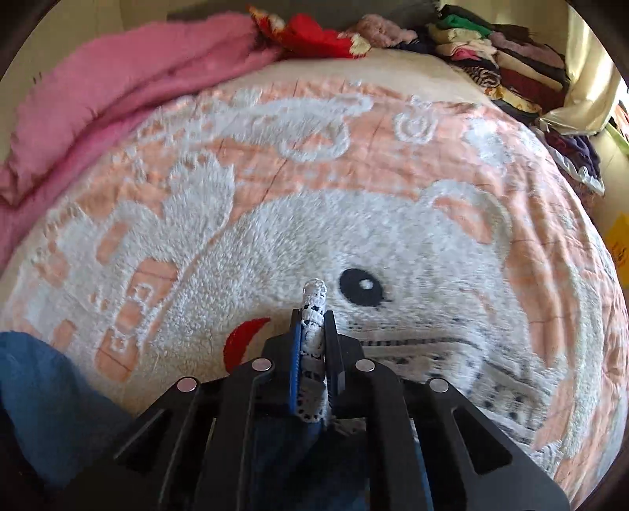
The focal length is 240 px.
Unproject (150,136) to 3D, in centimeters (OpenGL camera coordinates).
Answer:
(-27.2, 20.6, -29.9)

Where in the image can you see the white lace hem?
[313,309]

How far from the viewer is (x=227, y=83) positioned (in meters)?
0.502

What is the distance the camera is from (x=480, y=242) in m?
0.161

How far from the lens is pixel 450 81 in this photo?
511 millimetres

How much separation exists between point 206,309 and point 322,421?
0.317ft

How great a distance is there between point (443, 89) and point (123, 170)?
694mm

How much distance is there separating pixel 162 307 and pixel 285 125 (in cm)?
24.7

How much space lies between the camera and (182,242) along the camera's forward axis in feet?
0.564

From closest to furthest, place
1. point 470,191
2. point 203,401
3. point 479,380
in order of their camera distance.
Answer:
point 203,401, point 479,380, point 470,191

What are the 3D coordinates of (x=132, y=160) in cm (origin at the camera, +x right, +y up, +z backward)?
(-26.3, 14.2, -25.8)

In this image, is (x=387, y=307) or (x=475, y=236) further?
(x=475, y=236)

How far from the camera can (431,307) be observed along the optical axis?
0.135 metres

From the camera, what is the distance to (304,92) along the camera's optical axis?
13.50 inches

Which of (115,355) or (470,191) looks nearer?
(115,355)

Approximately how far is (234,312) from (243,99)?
36.8cm

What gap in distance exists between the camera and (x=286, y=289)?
0.149 m

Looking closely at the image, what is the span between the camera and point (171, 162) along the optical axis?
0.763ft
